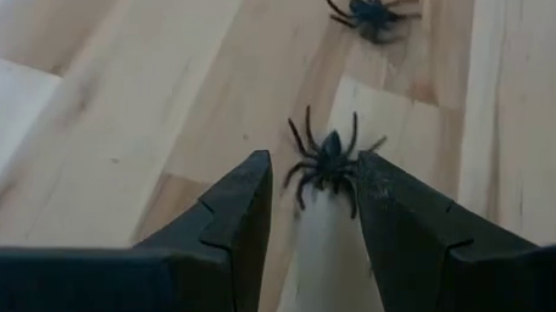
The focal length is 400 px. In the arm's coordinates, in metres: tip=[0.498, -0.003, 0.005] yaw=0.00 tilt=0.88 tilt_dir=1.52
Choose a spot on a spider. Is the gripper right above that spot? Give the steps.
Spider: at (326, 165)
Going straight down, the gripper lands at: (313, 184)
Offset right in the picture: about 0.004 m
Offset up in the picture: about 0.006 m
Picture right, in the arm's axes = (cos(yaw), sin(yaw)) = (cos(0.00), sin(0.00)) = (1.000, 0.000)
Picture up, in the arm's axes = (-sin(yaw), cos(yaw)) = (0.000, 1.000)
Move = offset right * picture right + offset up * picture up = 0.004 * (1.000, 0.000) + 0.006 * (0.000, 1.000) = (0.004, 0.006) m
Goal = tip + move = (0.498, -0.003) + (0.004, 0.006) = (0.502, 0.003) m
Distance to move = sqrt(0.004^2 + 0.006^2) = 0.007 m
Lined up (within 0.02 m)? 0.007 < 0.02, so yes
